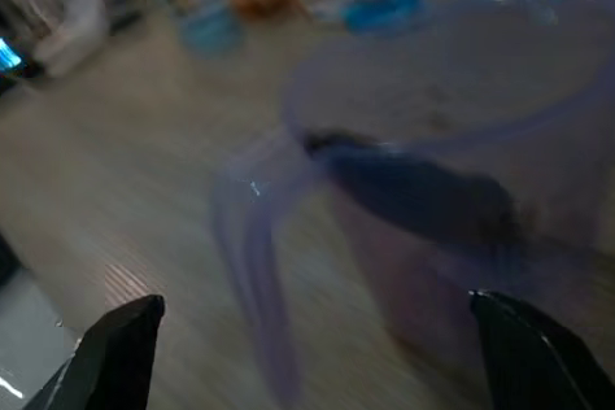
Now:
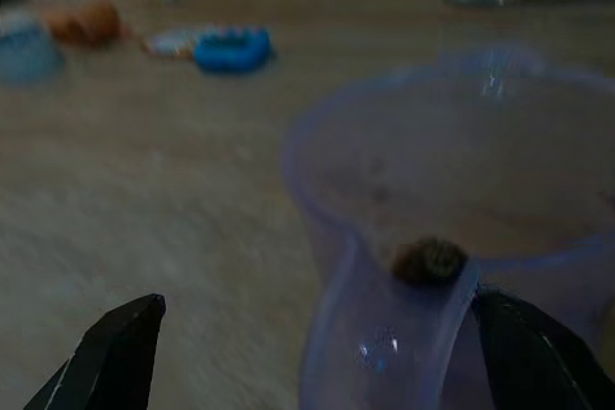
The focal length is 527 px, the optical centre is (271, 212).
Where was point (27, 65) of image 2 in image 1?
[213, 36]
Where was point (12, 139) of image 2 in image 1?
[191, 93]
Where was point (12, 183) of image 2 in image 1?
[184, 125]
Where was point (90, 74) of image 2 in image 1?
[260, 40]
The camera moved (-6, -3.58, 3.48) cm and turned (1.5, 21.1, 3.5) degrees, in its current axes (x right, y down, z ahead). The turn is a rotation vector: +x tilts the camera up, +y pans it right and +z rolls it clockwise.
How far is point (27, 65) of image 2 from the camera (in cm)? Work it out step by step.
Match in image 1: (213, 36)
Lens distortion: small
Without the rotation = (213, 36) rotated by (-1.5, -21.1, -3.5) degrees = (-12, 41)
Disparity in x = -12 − 27 = -39 px
Pixels from centre = -12 − 271 = -283 px
Depth = (focal length × move right − pixels from centre × move ahead) ÷ disparity = (527 × (-6) − (-283) × 3.48) ÷ (-39) = (-3162 − (-984.84)) ÷ (-39) = -2177.16 ÷ (-39) = 55.8 cm
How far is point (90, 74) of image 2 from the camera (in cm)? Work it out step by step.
Match in image 1: (260, 40)
Lens distortion: small
Without the rotation = (260, 40) rotated by (-1.5, -21.1, -3.5) degrees = (45, 49)
Disparity in x = 45 − 90 = -45 px
Pixels from centre = 45 − 271 = -226 px
Depth = (focal length × move right − pixels from centre × move ahead) ÷ disparity = (527 × (-6) − (-226) × 3.48) ÷ (-45) = (-3162 − (-786.48)) ÷ (-45) = -2375.52 ÷ (-45) = 52.8 cm
